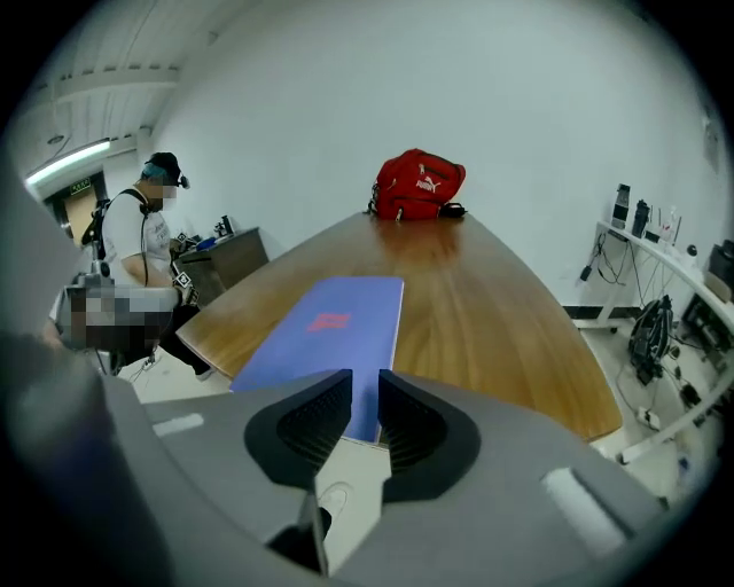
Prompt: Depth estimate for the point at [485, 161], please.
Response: Relative to the camera, the point at [485, 161] sits at a depth of 60.7cm.

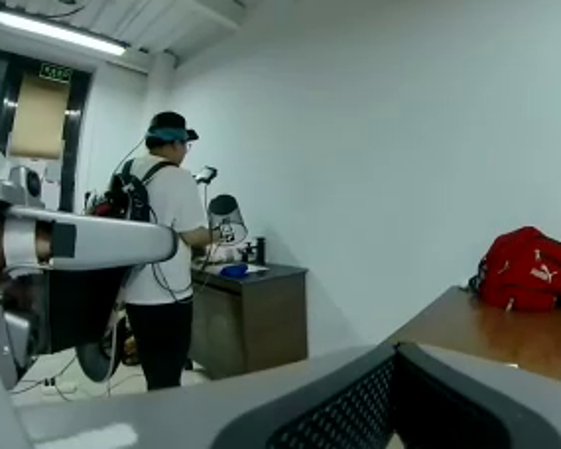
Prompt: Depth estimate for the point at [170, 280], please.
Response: Relative to the camera, the point at [170, 280] sits at a depth of 127.2cm.

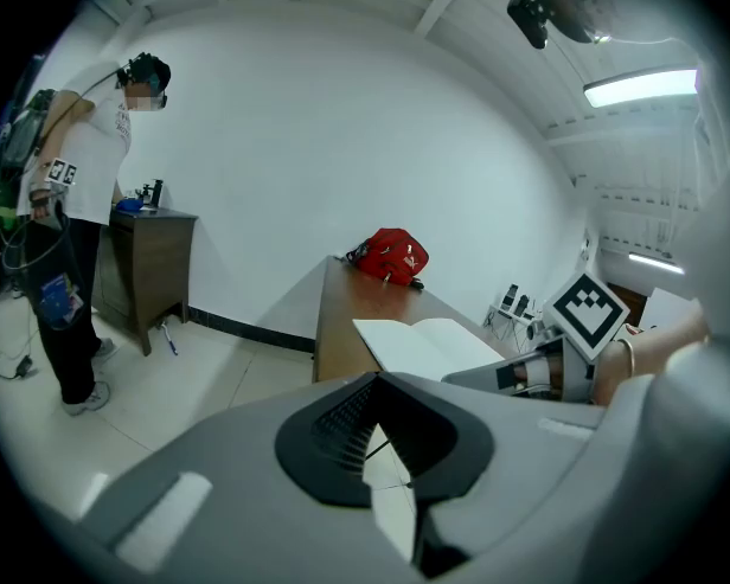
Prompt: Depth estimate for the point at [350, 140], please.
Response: Relative to the camera, the point at [350, 140] sits at a depth of 83.5cm.

